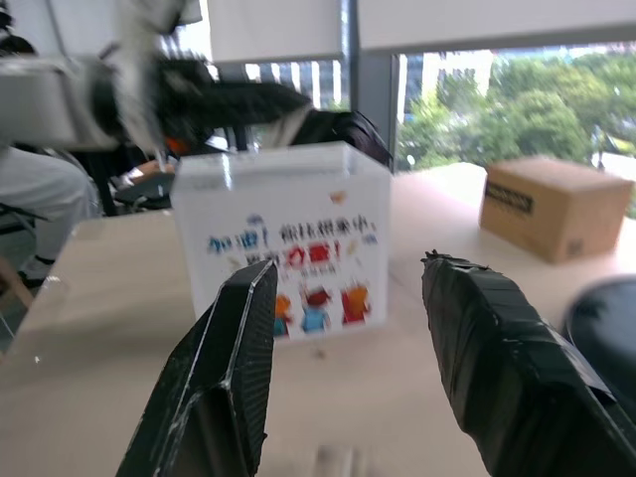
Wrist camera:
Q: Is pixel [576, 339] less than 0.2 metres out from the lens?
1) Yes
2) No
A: 2
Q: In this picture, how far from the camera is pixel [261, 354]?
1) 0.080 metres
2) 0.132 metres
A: 1
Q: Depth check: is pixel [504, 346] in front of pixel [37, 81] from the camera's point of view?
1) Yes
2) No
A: 1
